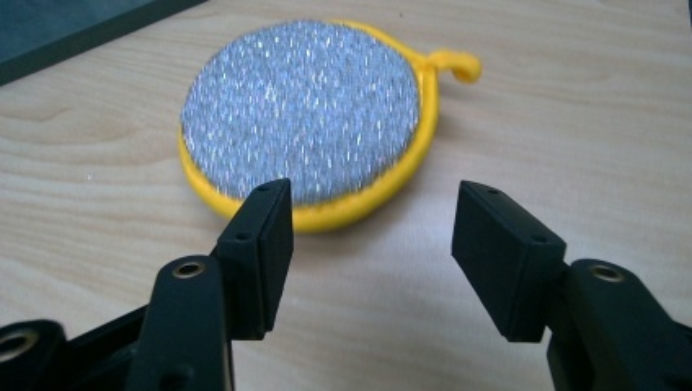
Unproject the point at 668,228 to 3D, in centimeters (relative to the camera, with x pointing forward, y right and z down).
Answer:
(14.5, 13.3, 1.4)

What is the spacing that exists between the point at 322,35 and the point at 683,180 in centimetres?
17.4

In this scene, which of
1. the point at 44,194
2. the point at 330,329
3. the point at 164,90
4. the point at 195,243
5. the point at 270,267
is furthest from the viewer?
the point at 164,90

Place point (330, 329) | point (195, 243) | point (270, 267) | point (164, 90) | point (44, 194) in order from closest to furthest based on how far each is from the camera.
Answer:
point (270, 267) < point (330, 329) < point (195, 243) < point (44, 194) < point (164, 90)

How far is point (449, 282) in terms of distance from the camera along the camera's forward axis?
0.470 feet

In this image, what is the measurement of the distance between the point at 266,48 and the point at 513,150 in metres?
0.128

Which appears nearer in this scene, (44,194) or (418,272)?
(418,272)

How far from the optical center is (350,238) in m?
0.155

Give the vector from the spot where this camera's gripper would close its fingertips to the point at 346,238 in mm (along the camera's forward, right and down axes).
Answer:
(43, -8, 12)

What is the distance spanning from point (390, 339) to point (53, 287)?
0.494 feet

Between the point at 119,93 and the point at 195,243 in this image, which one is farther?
the point at 119,93

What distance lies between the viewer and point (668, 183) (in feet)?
0.506

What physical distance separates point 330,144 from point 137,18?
0.600 feet

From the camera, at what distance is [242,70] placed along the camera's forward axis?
0.541 ft

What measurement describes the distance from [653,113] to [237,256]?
20.5 centimetres

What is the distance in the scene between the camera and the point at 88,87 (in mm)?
214

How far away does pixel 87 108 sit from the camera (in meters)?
0.206

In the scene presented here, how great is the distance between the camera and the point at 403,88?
0.500ft

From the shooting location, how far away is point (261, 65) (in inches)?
6.48

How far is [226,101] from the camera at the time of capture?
0.157 m

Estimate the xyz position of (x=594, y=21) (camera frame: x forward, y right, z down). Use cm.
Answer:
(20.1, 14.3, -9.9)

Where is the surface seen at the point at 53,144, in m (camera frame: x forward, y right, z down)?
(0.196, -0.162, -0.028)

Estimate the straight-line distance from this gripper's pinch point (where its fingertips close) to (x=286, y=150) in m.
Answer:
0.050

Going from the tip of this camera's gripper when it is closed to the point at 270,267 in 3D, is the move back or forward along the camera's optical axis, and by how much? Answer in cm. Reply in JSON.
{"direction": "back", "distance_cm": 3.6}

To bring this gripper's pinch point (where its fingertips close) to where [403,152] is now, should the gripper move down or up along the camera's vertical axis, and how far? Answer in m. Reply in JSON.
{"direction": "up", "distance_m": 0.024}

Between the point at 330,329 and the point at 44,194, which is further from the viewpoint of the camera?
the point at 44,194

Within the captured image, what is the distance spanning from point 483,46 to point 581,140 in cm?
7.5
